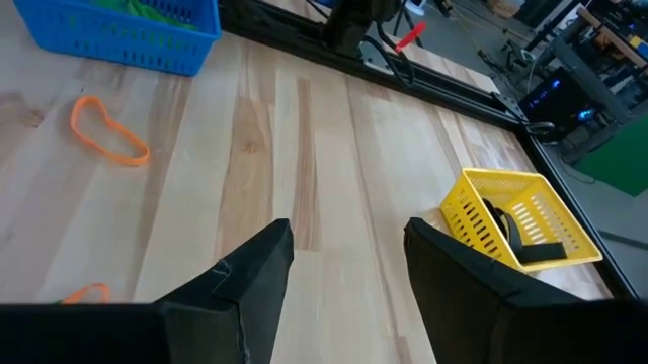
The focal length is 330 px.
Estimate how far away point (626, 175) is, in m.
2.816
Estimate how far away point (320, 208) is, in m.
0.302
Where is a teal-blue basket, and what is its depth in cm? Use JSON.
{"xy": [82, 29], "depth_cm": 26.5}
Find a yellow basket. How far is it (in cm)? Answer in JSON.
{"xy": [518, 191], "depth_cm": 41.0}
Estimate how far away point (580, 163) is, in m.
2.796
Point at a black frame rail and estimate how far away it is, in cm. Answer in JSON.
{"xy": [259, 21], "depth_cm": 41.0}
